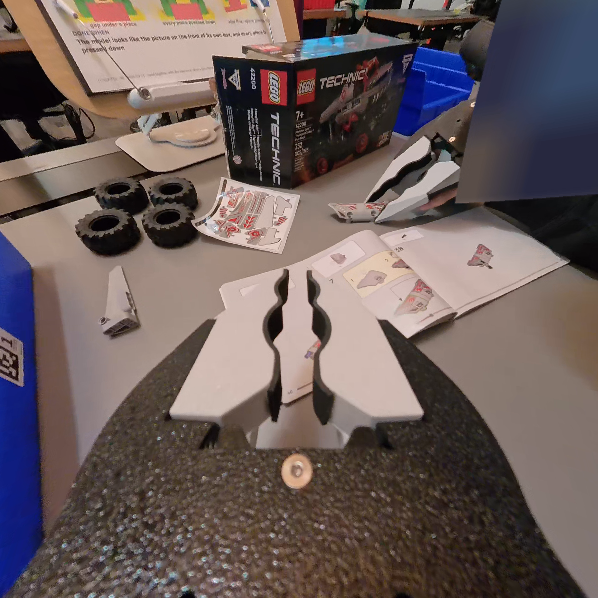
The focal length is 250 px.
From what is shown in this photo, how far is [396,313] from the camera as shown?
22.1cm

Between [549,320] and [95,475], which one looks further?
[549,320]

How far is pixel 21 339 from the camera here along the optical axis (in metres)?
0.193

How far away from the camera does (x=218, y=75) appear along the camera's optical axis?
0.922ft

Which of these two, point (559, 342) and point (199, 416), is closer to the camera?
point (199, 416)

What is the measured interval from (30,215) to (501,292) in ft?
1.813

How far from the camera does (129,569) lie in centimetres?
3.9

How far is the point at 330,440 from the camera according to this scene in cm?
17.4

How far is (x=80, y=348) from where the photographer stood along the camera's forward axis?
20.8 centimetres

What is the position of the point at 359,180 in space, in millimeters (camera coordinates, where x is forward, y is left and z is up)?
(397, -95, 187)

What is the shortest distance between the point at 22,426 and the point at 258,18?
0.518 meters

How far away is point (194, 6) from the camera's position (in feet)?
0.996

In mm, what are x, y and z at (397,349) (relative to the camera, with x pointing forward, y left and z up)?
(84, -33, -17)

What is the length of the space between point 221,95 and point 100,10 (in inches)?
5.27

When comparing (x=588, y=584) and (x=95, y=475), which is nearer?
(x=95, y=475)

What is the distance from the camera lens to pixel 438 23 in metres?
2.336

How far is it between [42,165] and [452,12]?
433.1cm
